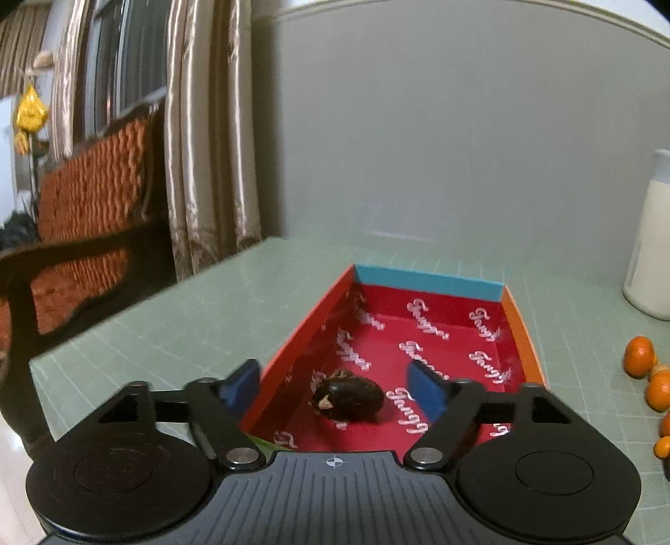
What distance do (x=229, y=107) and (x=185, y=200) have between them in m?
0.232

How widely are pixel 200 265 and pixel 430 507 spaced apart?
0.703 metres

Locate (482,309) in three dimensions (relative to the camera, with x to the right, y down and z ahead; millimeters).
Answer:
(161, 22, 316)

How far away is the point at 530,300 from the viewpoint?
393mm

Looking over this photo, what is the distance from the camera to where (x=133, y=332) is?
321 millimetres

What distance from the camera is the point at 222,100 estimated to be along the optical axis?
0.587 m

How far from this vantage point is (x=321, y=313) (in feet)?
0.873

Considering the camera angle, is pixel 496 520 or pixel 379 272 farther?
pixel 379 272

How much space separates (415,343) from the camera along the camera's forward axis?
0.307 m

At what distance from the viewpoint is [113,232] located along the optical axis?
1.859ft

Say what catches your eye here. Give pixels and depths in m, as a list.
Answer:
- dark fruit [346, 397]: 0.204 m
- red box [427, 282]: 0.328 m

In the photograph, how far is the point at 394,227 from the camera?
24.42 inches

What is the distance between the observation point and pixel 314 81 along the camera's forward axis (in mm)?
575

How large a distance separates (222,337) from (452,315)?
253mm

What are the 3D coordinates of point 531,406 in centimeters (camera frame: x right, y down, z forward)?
(5.9, 3.5, 7.6)

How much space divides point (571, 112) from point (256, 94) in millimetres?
685

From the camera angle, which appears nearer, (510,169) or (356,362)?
(356,362)

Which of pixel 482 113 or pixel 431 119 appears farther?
pixel 431 119
